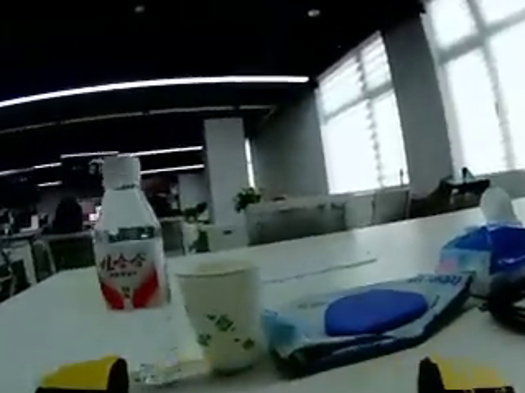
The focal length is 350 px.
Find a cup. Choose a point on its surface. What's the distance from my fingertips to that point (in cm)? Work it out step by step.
Where the fingertips would meet: pixel (277, 332), depth: about 12.4 cm
Cup: pixel (219, 290), depth: about 24.8 cm
Forward = object depth - fingertip depth = 24.8 - 12.4 = 12.4 cm
Right of the fingertips: about -4.5 cm
Down from the fingertips: about 1.7 cm
Distance = sqrt(forward^2 + right^2 + down^2) = sqrt(12.4^2 + (-4.5)^2 + 1.7^2) = 13.3 cm
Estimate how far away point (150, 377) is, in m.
0.237
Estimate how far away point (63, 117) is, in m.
4.493
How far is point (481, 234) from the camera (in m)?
0.369
